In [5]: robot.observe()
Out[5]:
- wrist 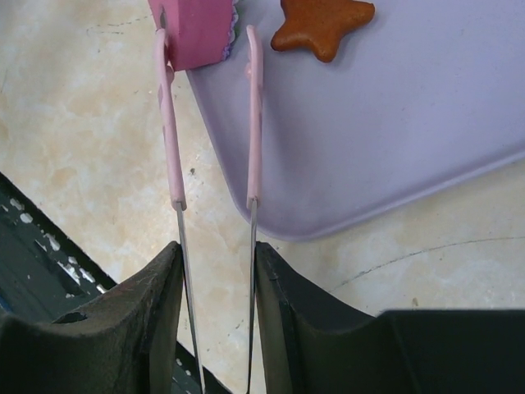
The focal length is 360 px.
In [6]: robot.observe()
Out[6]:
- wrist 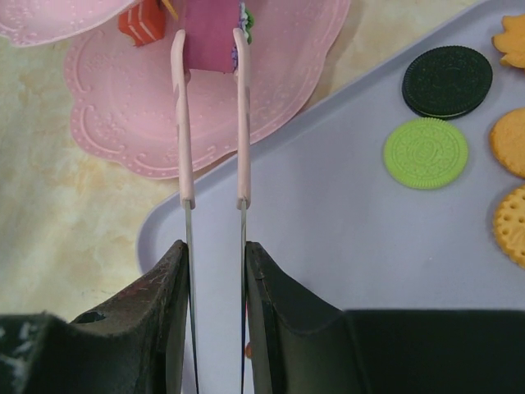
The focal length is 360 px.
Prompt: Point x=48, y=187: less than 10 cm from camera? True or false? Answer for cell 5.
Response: False

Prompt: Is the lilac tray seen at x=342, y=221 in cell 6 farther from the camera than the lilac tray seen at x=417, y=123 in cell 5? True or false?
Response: True

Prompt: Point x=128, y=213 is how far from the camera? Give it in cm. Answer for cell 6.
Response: 28.0

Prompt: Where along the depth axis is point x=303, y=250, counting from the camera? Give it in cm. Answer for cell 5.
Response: 18.5

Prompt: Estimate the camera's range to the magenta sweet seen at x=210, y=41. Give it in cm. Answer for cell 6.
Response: 17.9

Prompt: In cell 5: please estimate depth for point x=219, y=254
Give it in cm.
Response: 19.8

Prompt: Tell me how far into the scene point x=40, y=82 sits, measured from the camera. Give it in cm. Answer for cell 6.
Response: 36.3

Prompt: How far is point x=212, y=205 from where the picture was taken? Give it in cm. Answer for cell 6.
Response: 25.4

